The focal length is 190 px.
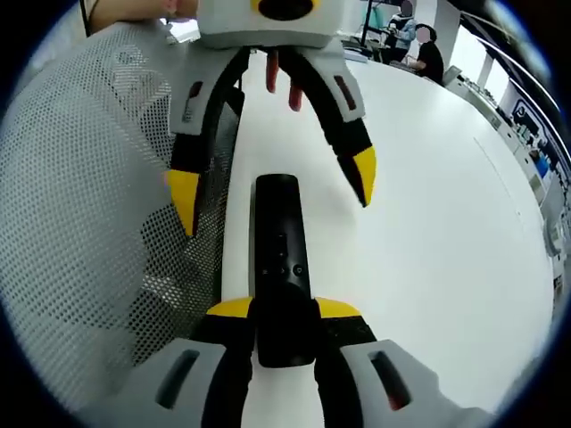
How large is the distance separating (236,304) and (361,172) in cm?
12.1

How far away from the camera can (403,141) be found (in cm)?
21.6

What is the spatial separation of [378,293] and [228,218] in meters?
0.14

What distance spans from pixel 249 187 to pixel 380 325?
0.551 ft

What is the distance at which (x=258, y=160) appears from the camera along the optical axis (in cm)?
19.4

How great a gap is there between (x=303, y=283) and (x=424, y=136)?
0.30m

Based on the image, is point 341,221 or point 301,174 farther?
point 301,174

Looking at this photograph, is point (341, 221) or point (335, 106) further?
point (341, 221)

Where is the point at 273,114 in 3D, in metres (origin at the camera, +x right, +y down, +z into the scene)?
(-0.014, -0.142, 0.240)

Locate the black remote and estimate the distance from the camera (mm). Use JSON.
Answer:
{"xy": [278, 259], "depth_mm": 130}

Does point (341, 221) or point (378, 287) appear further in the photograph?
point (341, 221)

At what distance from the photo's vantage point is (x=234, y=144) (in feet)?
0.70

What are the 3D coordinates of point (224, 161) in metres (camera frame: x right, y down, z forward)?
(-0.064, -0.058, 0.193)

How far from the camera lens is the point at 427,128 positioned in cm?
24.2

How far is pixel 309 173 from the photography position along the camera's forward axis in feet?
0.60

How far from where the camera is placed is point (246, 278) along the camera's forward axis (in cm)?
13.5

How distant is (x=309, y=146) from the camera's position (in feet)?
0.67

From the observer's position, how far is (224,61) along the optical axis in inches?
2.98
